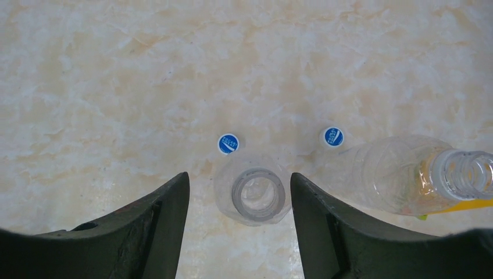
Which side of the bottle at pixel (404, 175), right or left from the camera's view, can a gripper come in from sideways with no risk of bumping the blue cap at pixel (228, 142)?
right
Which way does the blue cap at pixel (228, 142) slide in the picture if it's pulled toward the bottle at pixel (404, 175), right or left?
right
